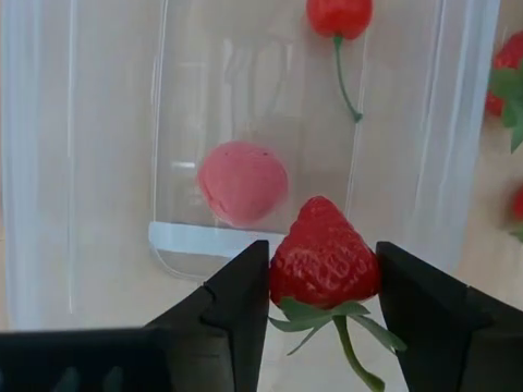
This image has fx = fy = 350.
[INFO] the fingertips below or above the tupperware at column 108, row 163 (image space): below
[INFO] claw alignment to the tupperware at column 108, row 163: 86 millimeters left, 21 millimeters up
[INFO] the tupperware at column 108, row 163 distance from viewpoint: 141 millimeters
